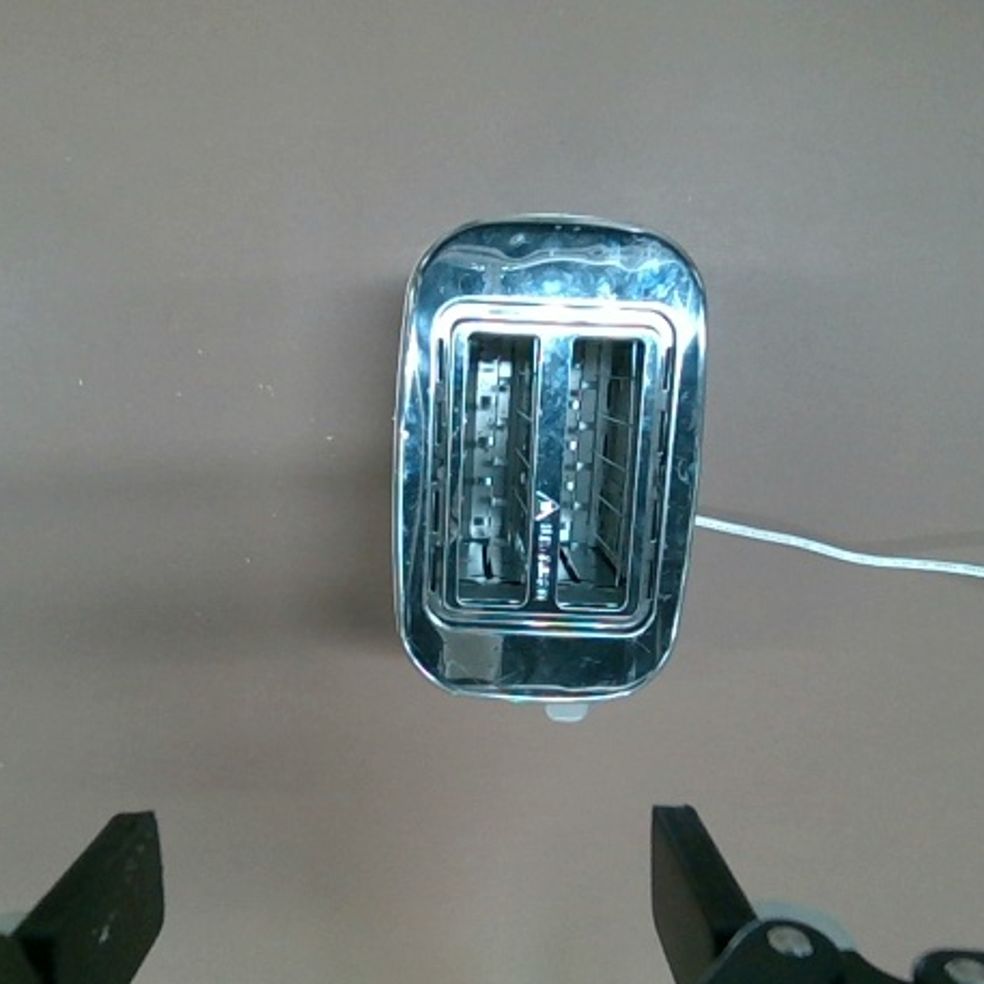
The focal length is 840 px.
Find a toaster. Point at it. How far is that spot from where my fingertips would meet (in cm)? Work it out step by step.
Where the fingertips would meet: at (406, 823), depth ≈ 16.4 cm
Toaster: at (547, 453), depth ≈ 41.7 cm
Ahead = object depth − fingertip depth = 41.7 − 16.4 = 25.3 cm
Right of the fingertips ≈ 5.4 cm
Down from the fingertips ≈ -9.3 cm
Distance = √(ahead² + right² + down²) = √(25.3² + 5.4² + (-9.3)²) = 27.5 cm
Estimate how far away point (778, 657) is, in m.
0.63
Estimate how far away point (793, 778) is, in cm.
64.7
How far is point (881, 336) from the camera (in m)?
0.59
